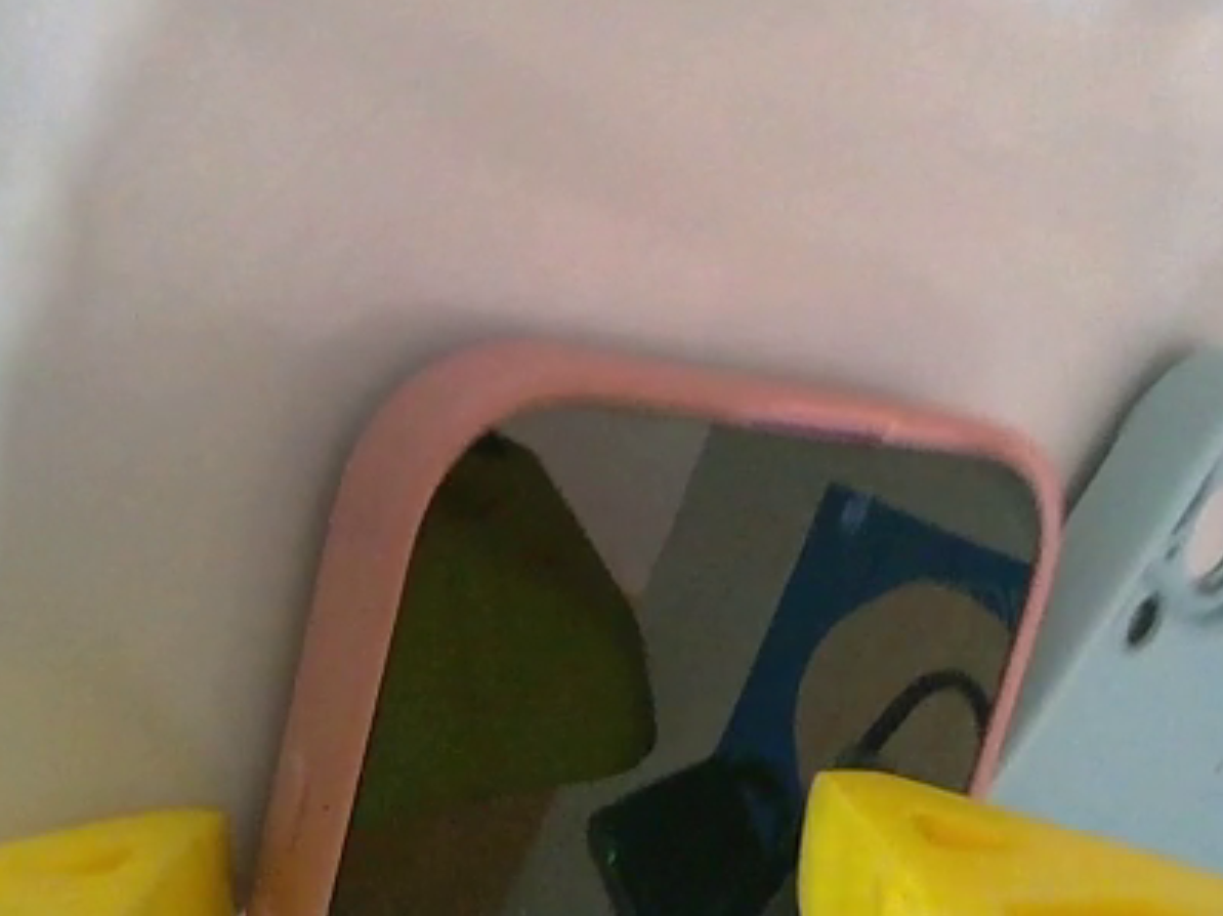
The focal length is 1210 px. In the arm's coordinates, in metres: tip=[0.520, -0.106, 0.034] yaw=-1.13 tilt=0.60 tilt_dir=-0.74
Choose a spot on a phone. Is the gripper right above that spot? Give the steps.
Phone: pixel (674, 696)
Spot straight below the gripper: (494, 820)
Offset right in the image: about 0.017 m
Offset up in the image: about 0.006 m
Image right, in the arm's axes = (cos(yaw), sin(yaw)) = (cos(-1.13), sin(-1.13)) = (0.427, -0.904)
Image up, in the arm's axes = (-sin(yaw), cos(yaw)) = (0.904, 0.427)
Move = offset right * image right + offset up * image up = 0.017 * (0.427, -0.904) + 0.006 * (0.904, 0.427) = (0.013, -0.013) m
Target = tip + move = (0.520, -0.106) + (0.013, -0.013) = (0.533, -0.119) m
Distance to move = sqrt(0.013^2 + (-0.013)^2) = 0.018 m
Lined up (within 0.02 m)? 0.018 < 0.02, so yes
